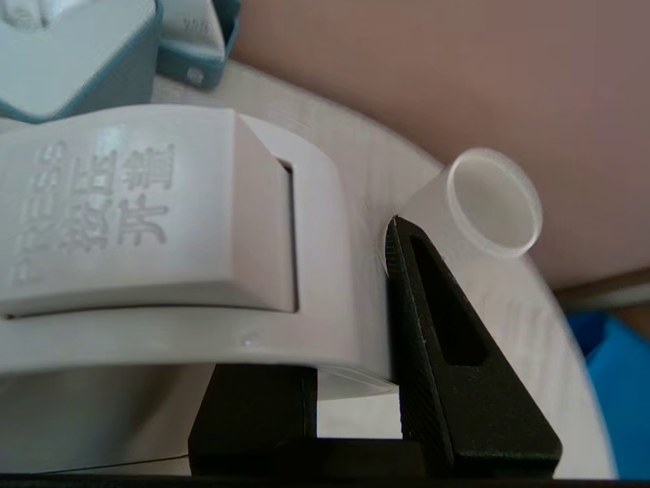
Prompt: Give the depth of the point at (267, 83) relative to the camera.
Response: 15.3 inches.

Prompt: The point at (326, 128) is how far from the camera?
Response: 15.5 inches.

Prompt: What's the distance from my viewpoint to the small white cup at (491, 204)?
Response: 12.7 inches.

Prompt: What distance separates the point at (638, 156) from the camera?
Response: 17.0 inches.

